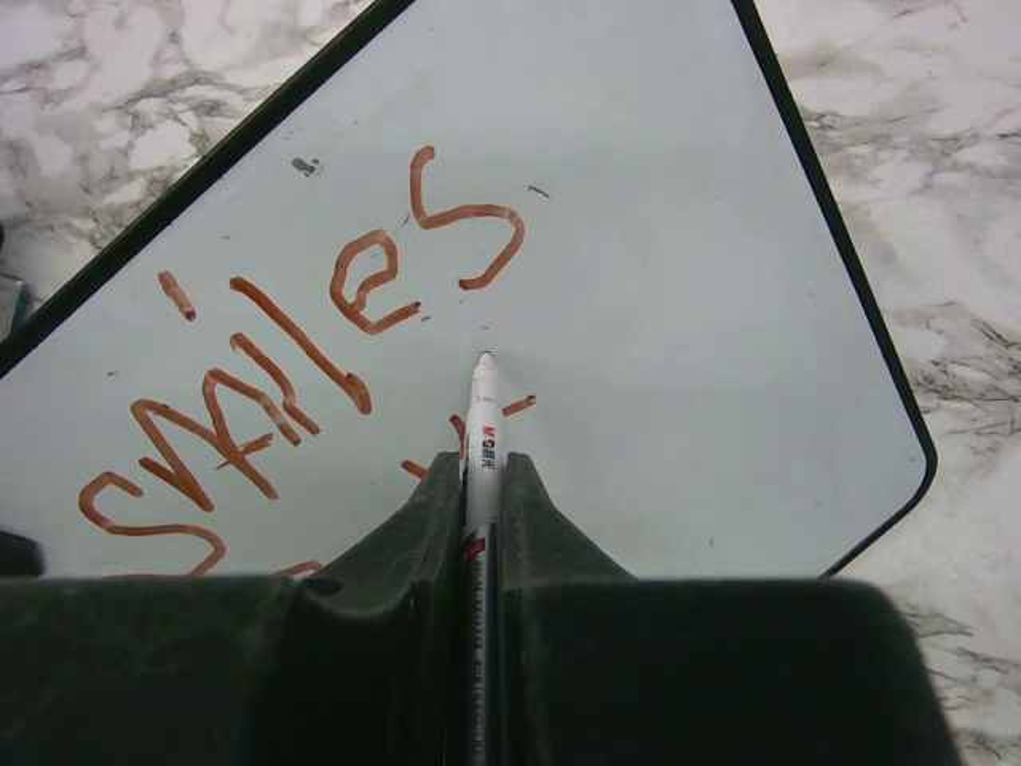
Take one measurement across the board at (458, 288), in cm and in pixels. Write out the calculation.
Actual span ≈ 25.3 cm
Endpoints: (69, 288), (867, 288)
Span in the image = 867 − 69 = 798 px
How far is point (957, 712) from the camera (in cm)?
29.2
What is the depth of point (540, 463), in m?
0.213
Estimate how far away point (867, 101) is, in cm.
36.0
